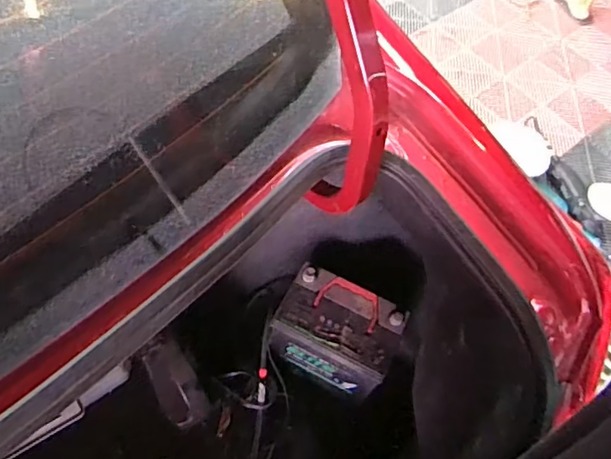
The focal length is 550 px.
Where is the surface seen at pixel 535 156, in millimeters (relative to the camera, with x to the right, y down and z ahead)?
(807, -258, 1991)

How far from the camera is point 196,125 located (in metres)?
0.461

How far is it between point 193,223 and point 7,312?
154 millimetres

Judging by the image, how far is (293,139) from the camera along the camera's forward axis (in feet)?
1.684

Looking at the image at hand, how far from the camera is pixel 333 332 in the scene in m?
0.860

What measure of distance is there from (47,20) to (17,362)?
259 millimetres

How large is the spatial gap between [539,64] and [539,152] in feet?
2.302

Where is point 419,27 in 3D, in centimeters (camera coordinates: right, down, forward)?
(45.6, -81.2, 223.7)

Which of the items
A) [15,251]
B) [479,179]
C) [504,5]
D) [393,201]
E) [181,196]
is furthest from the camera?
[504,5]

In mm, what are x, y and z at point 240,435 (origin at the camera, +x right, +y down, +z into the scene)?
(-112, 351, 930)

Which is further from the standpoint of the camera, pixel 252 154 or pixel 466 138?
pixel 466 138

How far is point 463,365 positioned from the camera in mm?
622

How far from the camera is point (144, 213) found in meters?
0.428

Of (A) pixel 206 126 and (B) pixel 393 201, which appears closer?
(A) pixel 206 126

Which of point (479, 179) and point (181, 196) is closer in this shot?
point (181, 196)

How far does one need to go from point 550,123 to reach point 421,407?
1791 millimetres

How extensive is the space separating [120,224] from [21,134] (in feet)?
0.319

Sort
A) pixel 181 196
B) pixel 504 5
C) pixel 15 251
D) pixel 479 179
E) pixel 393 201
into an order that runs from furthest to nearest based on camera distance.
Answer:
pixel 504 5, pixel 393 201, pixel 479 179, pixel 181 196, pixel 15 251

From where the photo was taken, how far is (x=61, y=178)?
1.313 feet

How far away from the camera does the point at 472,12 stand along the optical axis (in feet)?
8.708

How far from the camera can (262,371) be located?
3.118ft

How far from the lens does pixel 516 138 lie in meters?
2.060

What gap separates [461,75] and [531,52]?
1.694ft
